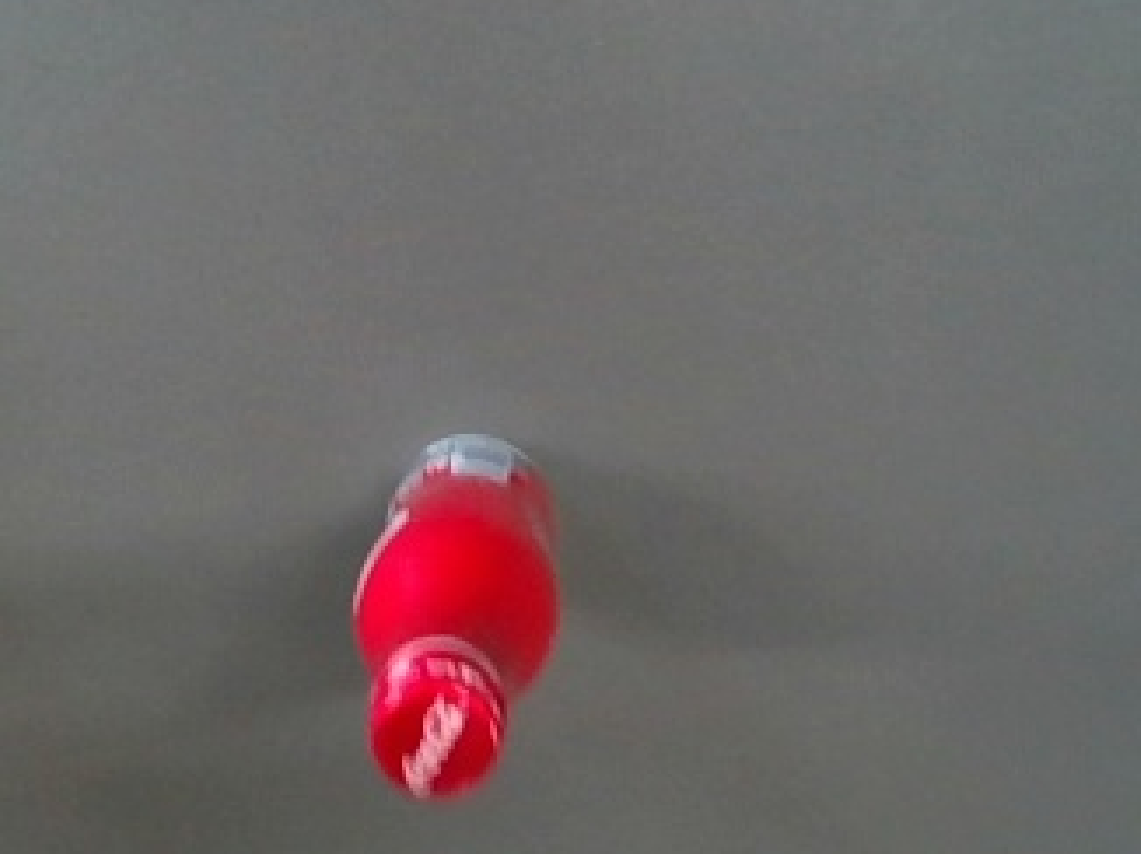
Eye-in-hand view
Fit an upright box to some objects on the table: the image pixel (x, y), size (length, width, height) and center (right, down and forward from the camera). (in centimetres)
1. red bottle: [456, 607], [4.3, 4.2, 17.3], [-2.7, 3.3, 34.0] cm

